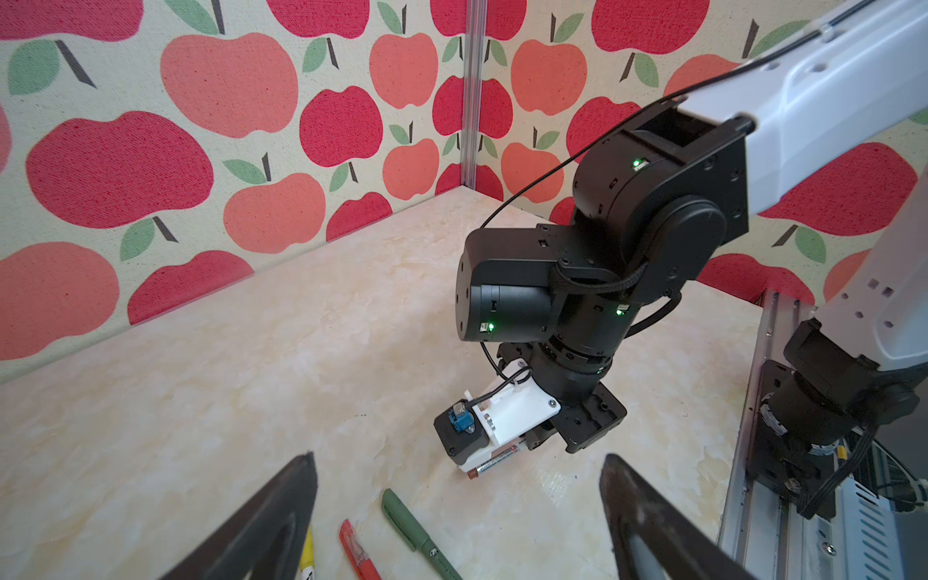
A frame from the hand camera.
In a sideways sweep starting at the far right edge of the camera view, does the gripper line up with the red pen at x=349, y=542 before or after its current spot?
after

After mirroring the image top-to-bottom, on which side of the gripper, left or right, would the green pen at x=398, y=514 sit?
left

